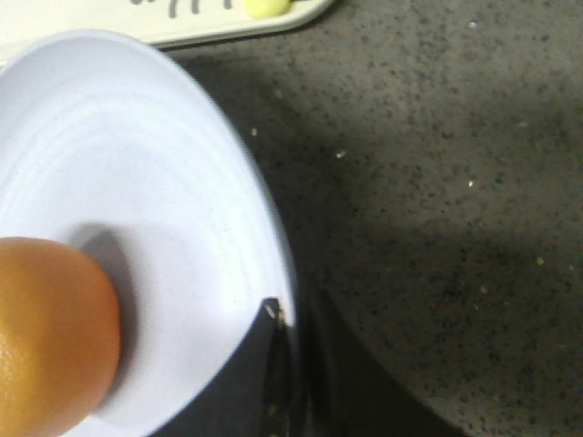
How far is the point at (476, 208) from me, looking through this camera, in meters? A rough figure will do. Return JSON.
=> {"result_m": 0.17}
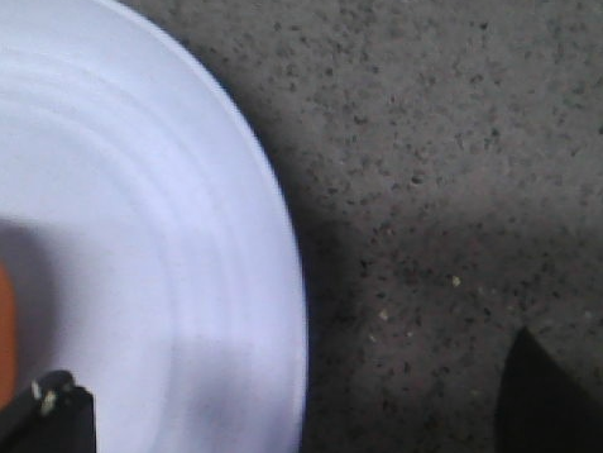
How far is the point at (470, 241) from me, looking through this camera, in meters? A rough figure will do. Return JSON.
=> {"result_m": 0.18}
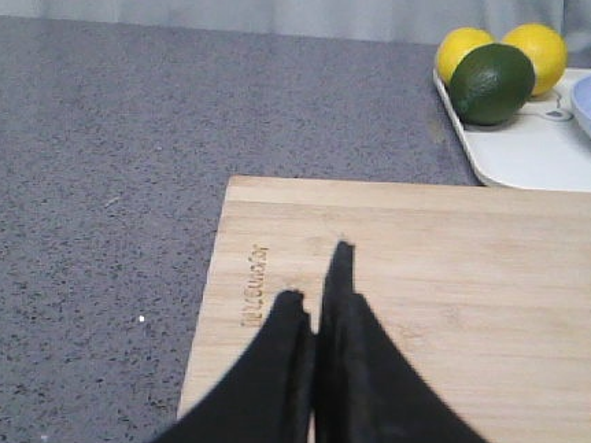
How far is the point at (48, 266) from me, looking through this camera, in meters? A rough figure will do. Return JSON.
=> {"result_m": 0.39}
